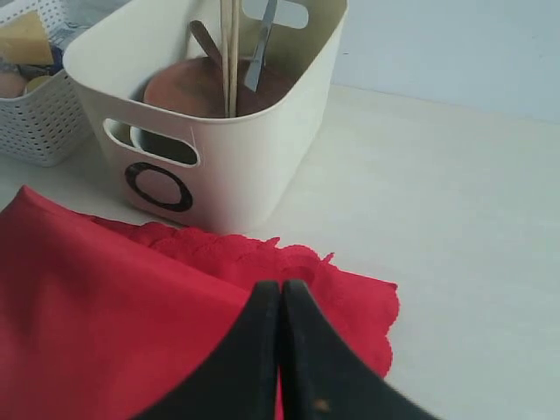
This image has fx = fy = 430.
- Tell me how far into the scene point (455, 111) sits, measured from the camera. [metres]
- 0.53 metres
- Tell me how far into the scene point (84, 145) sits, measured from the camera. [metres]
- 0.47 metres
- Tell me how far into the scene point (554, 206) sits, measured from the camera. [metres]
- 0.43 metres
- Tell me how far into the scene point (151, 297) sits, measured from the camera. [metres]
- 0.32 metres
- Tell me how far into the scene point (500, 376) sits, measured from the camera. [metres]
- 0.31 metres
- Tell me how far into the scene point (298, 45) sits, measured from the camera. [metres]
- 0.47 metres
